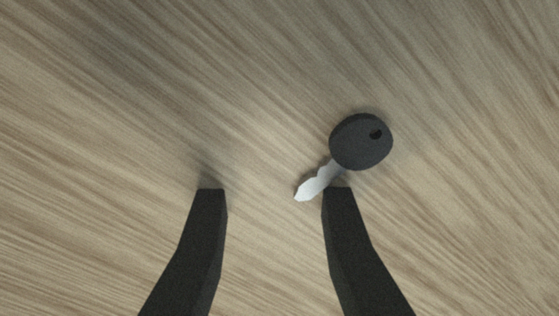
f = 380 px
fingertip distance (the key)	0.033 m
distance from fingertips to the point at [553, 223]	0.113 m
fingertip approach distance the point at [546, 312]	0.005 m
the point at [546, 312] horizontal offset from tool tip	0.138 m to the right
